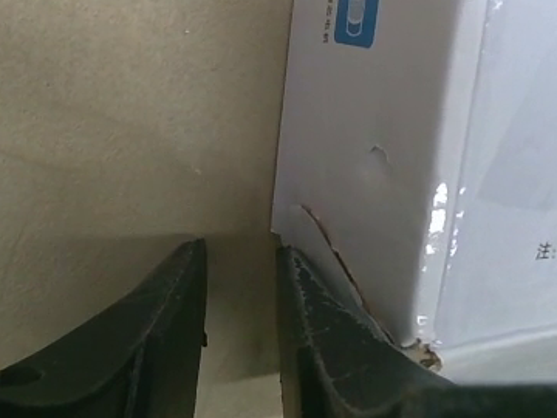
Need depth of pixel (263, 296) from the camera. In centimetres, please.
About 16.7 cm.
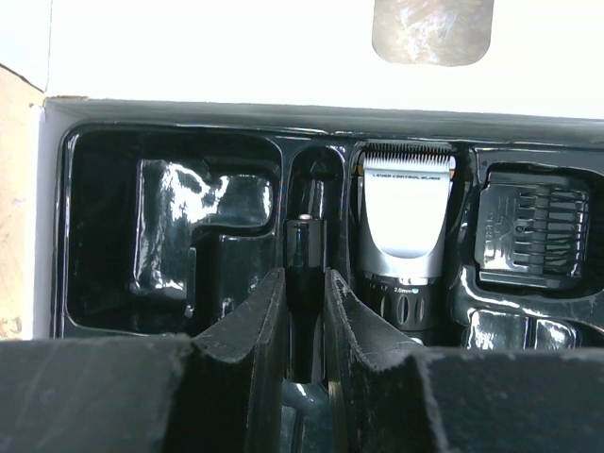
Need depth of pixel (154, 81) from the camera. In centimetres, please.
About 15.7 cm.
